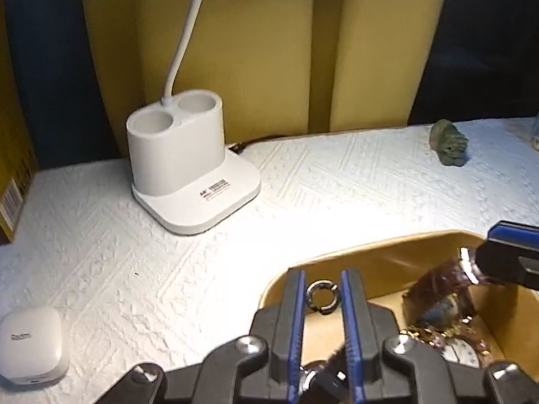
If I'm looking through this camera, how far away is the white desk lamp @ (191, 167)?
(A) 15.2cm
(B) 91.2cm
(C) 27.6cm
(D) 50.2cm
C
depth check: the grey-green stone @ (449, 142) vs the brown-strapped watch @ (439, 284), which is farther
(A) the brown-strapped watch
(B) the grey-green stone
B
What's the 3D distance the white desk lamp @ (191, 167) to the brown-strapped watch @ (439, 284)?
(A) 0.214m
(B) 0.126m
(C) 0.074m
A
